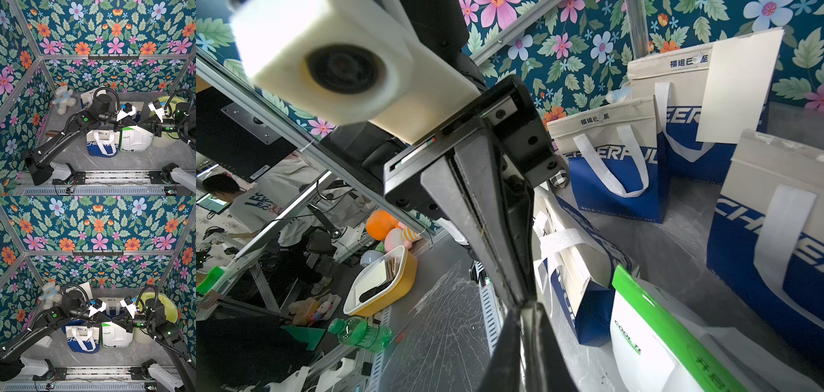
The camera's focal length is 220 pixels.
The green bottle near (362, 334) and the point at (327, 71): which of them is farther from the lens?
green bottle near (362, 334)
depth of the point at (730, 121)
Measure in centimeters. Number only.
34
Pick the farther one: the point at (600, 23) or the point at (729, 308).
point at (600, 23)
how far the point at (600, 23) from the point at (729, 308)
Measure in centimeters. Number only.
78
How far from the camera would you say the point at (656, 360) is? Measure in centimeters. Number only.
20
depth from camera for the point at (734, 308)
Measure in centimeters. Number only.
34
